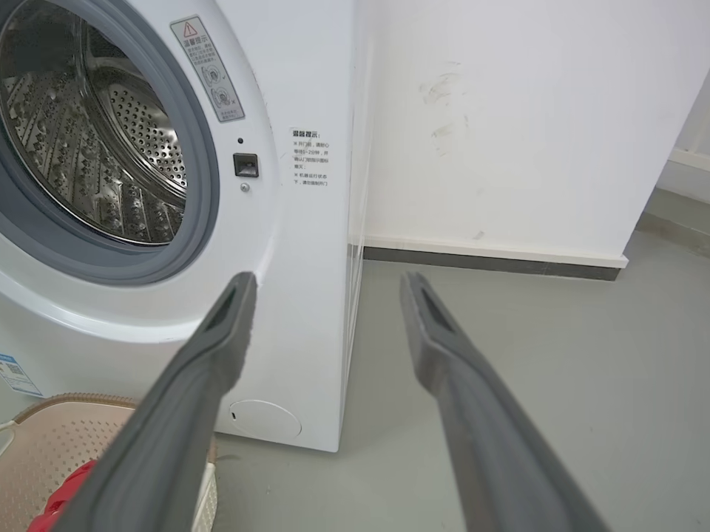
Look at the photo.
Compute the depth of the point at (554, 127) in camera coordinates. Somewhere near 81.6 cm.
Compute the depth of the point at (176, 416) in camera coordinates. Somewhere near 6.3 cm.
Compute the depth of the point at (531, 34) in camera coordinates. Somewhere near 71.9 cm.
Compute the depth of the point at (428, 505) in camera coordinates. Somewhere near 53.9 cm.
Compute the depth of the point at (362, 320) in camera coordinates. Somewhere near 85.0 cm.
